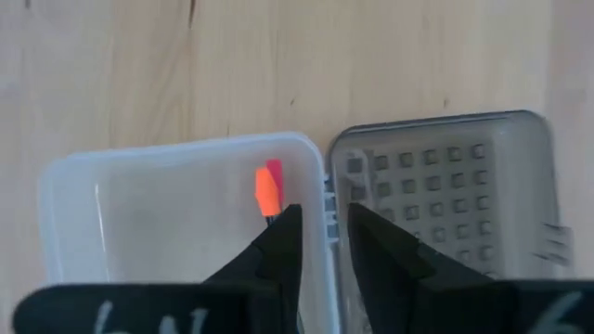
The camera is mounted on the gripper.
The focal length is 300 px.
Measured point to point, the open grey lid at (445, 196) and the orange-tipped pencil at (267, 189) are 112 millimetres apart.
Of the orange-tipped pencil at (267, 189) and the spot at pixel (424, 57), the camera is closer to the orange-tipped pencil at (267, 189).
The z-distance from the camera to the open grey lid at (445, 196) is 187 millimetres.
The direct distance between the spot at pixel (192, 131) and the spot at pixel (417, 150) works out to 137 millimetres.
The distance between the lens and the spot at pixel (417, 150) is 185 millimetres.
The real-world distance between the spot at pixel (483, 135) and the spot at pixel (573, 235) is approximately 108 millimetres.
